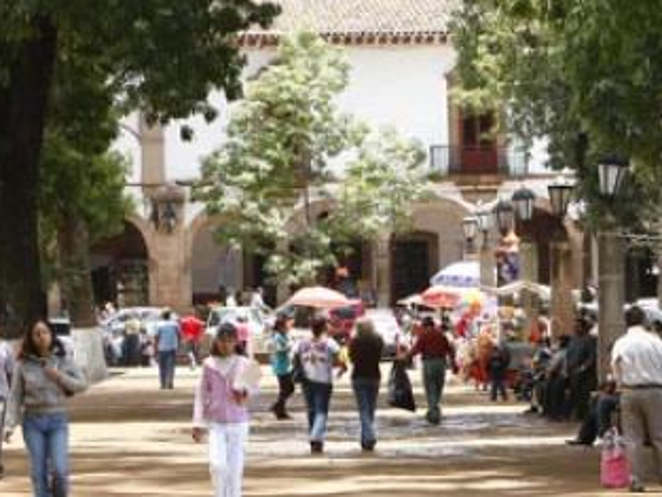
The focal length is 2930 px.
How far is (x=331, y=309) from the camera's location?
67488 millimetres

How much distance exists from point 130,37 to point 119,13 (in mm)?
2102

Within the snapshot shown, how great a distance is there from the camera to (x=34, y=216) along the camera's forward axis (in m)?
42.6

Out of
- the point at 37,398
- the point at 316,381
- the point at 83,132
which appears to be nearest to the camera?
the point at 37,398

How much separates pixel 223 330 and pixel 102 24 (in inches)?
625

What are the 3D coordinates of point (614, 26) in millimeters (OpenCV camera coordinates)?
(2448, -1918, 25310)

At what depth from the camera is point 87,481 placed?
27338mm

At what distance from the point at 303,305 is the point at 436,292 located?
3.29 meters

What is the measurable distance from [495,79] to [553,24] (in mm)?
24242

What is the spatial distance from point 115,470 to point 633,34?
286 inches

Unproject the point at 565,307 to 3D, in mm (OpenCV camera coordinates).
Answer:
(4327, 1091, 54126)

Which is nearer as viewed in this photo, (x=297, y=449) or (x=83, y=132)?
(x=297, y=449)

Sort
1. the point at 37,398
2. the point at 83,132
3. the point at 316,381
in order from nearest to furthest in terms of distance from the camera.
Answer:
the point at 37,398, the point at 316,381, the point at 83,132

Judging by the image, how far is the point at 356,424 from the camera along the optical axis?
133 ft

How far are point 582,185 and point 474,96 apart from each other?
59.4 feet

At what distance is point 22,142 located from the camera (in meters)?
41.9

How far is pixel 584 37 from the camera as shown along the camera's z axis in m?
25.9

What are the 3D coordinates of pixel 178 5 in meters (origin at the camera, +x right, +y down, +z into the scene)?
(-2.04, -3.26, 39.26)

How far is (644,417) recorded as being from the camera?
24774 millimetres

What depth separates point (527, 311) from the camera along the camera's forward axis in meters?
60.3

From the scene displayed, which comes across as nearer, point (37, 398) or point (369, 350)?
point (37, 398)

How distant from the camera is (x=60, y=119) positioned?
5019 centimetres

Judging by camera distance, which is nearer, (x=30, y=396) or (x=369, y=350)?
(x=30, y=396)
